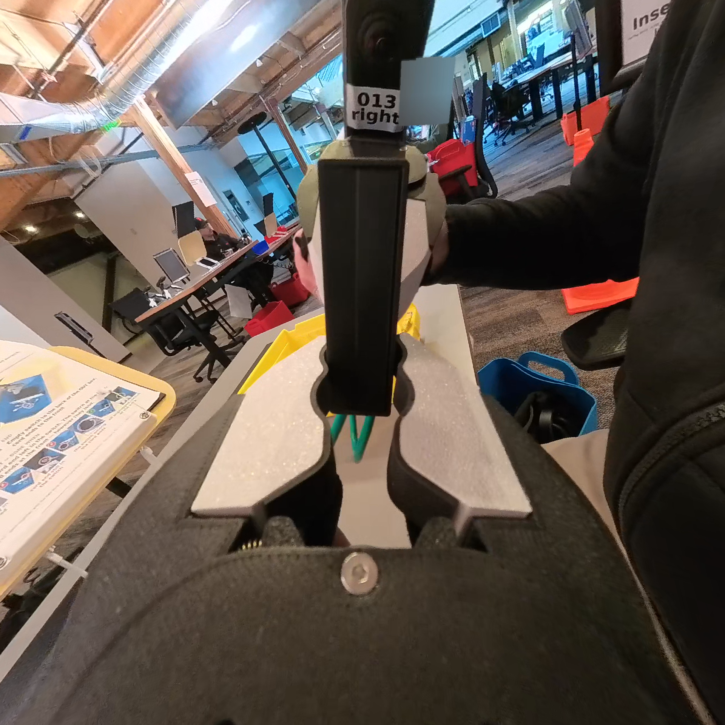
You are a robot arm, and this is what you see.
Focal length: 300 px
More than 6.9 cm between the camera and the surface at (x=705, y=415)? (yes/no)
Yes.
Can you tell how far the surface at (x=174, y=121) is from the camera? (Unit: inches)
Roughly 158.3 in.
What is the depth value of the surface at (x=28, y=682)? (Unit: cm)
Roughly 39.9 cm.
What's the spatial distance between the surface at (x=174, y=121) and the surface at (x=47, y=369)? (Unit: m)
Roughly 5.195 m.
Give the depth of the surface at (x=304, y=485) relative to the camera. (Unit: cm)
Roughly 6.8 cm.
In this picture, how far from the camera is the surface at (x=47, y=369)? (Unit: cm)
Roughly 45.8 cm.
